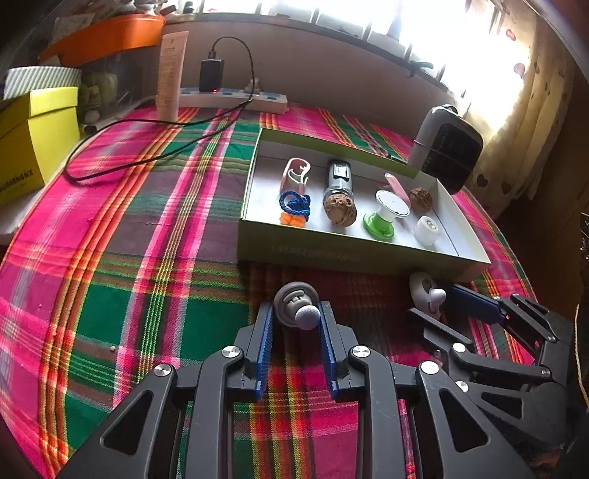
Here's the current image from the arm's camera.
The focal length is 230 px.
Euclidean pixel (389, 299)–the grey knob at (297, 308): 8.1 cm
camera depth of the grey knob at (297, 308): 11.2 cm
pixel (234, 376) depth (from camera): 6.9 cm
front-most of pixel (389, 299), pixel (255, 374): pixel (255, 374)
